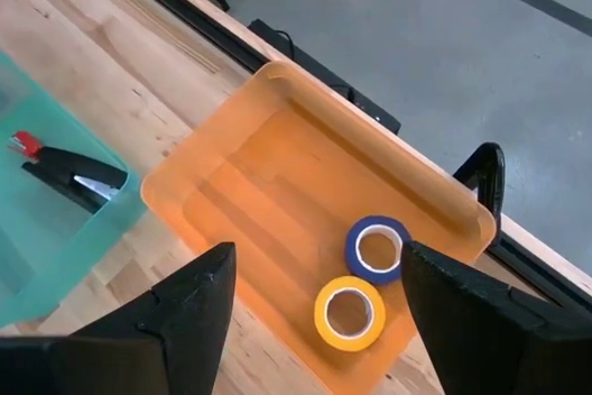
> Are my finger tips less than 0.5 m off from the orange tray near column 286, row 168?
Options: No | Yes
Yes
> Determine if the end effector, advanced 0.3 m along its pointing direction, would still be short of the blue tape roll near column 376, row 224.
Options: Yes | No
No
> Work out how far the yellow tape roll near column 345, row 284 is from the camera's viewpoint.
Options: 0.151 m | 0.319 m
0.319 m
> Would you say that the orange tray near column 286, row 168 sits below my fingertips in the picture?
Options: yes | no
no
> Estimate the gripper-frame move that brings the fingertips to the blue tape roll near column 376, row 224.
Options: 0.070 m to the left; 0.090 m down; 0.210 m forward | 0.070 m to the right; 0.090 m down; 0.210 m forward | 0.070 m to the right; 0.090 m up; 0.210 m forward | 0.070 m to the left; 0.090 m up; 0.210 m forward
0.070 m to the right; 0.090 m down; 0.210 m forward
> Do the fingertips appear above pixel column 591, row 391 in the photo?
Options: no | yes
yes
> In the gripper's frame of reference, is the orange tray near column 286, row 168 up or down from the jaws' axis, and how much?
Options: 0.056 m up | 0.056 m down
0.056 m down
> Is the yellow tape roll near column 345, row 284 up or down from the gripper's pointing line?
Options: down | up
down
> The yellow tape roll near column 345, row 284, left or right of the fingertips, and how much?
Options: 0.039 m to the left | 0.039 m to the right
0.039 m to the right
